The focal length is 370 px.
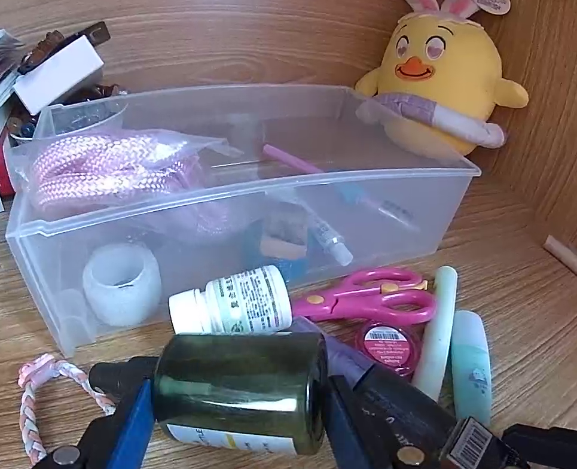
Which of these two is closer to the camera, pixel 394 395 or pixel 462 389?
pixel 394 395

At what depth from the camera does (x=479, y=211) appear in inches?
13.18

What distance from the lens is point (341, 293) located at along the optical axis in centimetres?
19.4

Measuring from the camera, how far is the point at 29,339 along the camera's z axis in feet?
0.50

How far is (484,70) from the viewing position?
31.9 cm

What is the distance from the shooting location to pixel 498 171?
41.5cm

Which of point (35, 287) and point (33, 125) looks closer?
point (35, 287)

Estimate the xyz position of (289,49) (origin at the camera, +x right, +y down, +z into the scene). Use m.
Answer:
(0.007, -0.215, 0.389)

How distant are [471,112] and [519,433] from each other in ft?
1.01

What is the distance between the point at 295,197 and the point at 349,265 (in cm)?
7.5

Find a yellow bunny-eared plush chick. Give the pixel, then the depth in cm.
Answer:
(440, 84), 33.2 cm

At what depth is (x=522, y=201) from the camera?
0.39 m

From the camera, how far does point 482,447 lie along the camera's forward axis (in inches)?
5.01

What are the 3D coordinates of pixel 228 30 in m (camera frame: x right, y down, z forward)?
(-0.056, -0.220, 0.346)

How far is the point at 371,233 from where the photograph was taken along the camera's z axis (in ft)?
0.68

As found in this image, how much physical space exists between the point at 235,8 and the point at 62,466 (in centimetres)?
40.2

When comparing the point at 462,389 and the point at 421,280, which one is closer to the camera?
the point at 462,389

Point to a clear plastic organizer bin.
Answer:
(418, 216)

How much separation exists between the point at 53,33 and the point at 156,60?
11.9cm
